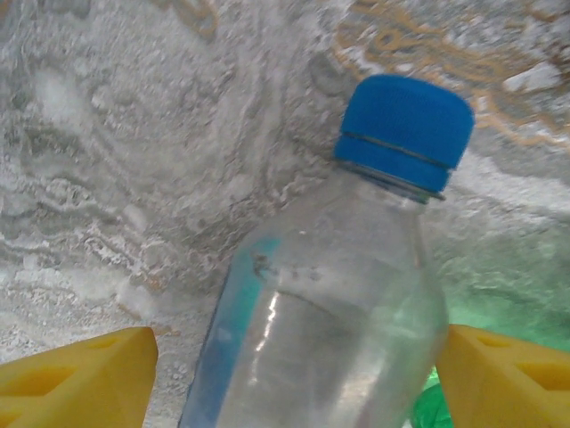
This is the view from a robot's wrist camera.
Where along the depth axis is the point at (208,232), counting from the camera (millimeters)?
Approximately 127 mm.

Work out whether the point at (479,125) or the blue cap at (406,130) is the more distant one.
The point at (479,125).

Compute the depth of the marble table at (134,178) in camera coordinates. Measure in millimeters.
Approximately 125 mm.

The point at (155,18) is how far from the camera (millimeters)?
Approximately 114 mm.

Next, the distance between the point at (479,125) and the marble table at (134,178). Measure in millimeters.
Approximately 120 mm.

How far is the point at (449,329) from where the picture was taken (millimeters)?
Approximately 86 mm.

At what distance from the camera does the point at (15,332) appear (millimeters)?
Approximately 139 mm.

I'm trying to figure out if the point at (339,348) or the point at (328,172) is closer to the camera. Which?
The point at (339,348).

